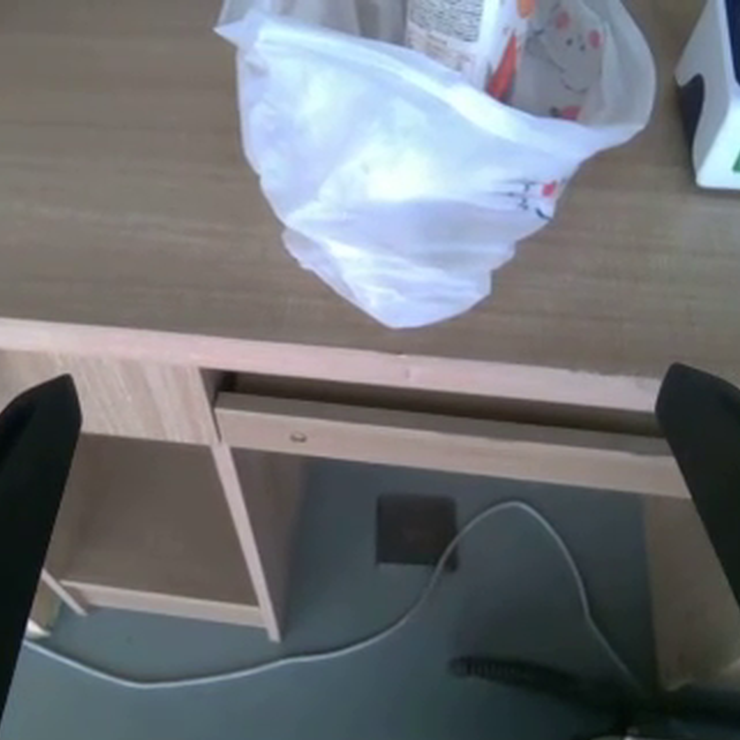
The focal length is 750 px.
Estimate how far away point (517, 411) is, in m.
0.501
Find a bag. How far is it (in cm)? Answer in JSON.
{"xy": [416, 174], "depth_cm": 35.3}
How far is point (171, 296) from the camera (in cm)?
42.7
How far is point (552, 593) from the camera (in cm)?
107.4
